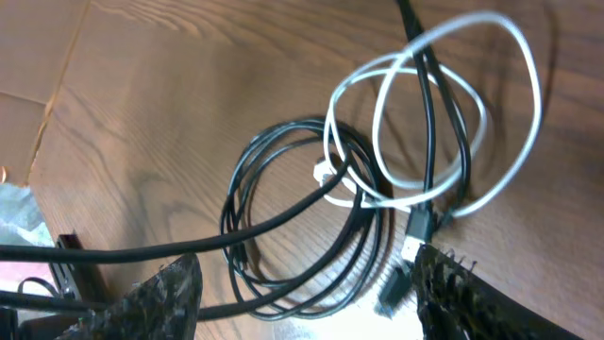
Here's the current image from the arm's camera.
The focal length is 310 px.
Looking at this photo, what's the depth of the surface at (276, 211)?
Options: 166 millimetres | 449 millimetres | 739 millimetres | 273 millimetres
-> 273 millimetres
Is it the surface at (206, 210) or the surface at (44, 94) that's farther from the camera?
Options: the surface at (206, 210) | the surface at (44, 94)
-> the surface at (44, 94)
what's the real distance the surface at (34, 54) to the surface at (388, 115)
Options: 447 millimetres | 817 millimetres
-> 817 millimetres
From where the camera stands, is the surface at (34, 54) or the surface at (388, 115) closer?
Options: the surface at (34, 54) | the surface at (388, 115)
-> the surface at (388, 115)
Is the separation between the surface at (70, 144) and the camera under 1000 millimetres?
Options: No | Yes
-> Yes
depth from camera for the surface at (83, 42)
Options: 357 millimetres | 675 millimetres
-> 675 millimetres
